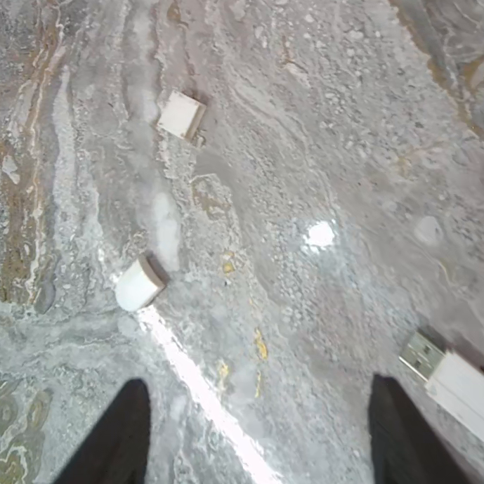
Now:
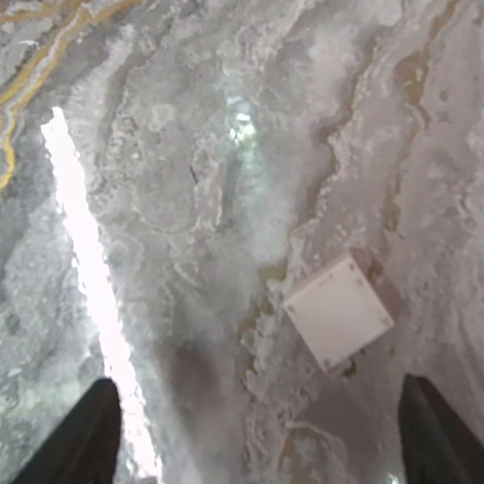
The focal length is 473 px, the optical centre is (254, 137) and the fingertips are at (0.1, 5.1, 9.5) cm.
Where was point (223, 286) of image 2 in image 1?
[140, 141]
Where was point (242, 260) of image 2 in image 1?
[143, 125]
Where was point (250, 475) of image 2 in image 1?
[185, 215]
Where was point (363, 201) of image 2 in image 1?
[178, 71]
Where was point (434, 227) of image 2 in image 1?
[208, 62]
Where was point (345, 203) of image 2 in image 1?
[171, 75]
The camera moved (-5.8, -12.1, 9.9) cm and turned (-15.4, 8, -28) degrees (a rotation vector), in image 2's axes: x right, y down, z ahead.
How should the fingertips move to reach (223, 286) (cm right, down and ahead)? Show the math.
In image 1: (140, 141)
Lens distortion: small
Without the rotation = (140, 141) rotated by (15.4, -8, 28) degrees = (107, -64)
Disparity in y = -64 − 286 = -350 px
Pixels from centre = -64 − 137 = -201 px
Depth = (focal length × move down − pixels from centre × move ahead) / disparity = (473 × (-12.1) − (-201) × 9.9) / (-350) = (-5723.3 − (-1989.9)) / (-350) = -3733.4 / (-350) = 10.7 cm
Right of the camera ≈ -0.7 cm
Down from the camera ≈ 3.1 cm
From the fingertips = (right, down, depth) − fingertips = (-0.7, 3.1, 10.7) − (0.1, 5.1, 9.5) = (-0.8, -2.0, 1.2) cm
Between the fingers? no
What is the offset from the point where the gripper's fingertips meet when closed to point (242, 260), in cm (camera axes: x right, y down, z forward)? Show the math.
In image 1: (143, 125)
Lens distortion: small
Without the rotation = (143, 125) rotated by (15.4, -8, 28) degrees = (117, -79)
Disparity in y = -79 − 260 = -339 px
Pixels from centre = -79 − 137 = -216 px
Depth = (focal length × move down − pixels from centre × move ahead) / disparity = (473 × (-12.1) − (-216) × 9.9) / (-339) = (-5723.3 − (-2138.4)) / (-339) = -3584.9 / (-339) = 10.6 cm
Right of the camera ≈ -0.3 cm
Down from the camera ≈ 2.6 cm
From the fingertips = (right, down, depth) − fingertips = (-0.3, 2.6, 10.6) − (0.1, 5.1, 9.5) = (-0.4, -2.5, 1.1) cm
Between the fingers? no
